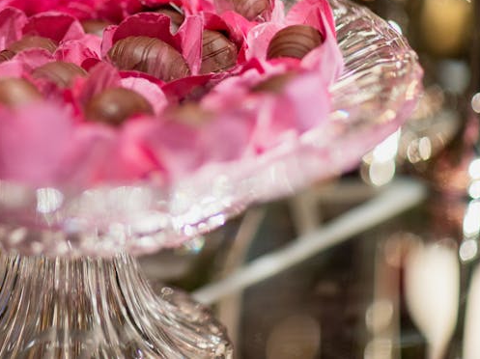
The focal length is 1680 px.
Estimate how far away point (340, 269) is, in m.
0.893
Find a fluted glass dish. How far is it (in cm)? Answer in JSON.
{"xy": [212, 183], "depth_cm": 61.6}
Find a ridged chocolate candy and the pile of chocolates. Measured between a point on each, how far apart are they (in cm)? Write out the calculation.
Ridged chocolate candy: pixel (149, 58), depth ≈ 70.8 cm
Pile of chocolates: pixel (99, 58), depth ≈ 72.9 cm
Offset across the image ≈ 2.0 cm
Depth offset = 72.9 - 70.8 = 2.1 cm
Straight-line distance = √(offset across the image² + depth offset²) = √(2.0² + 2.1²) = 2.9 cm
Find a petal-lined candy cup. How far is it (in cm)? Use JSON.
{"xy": [36, 147], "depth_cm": 59.6}
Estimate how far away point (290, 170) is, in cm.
62.6
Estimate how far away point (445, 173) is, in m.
0.980
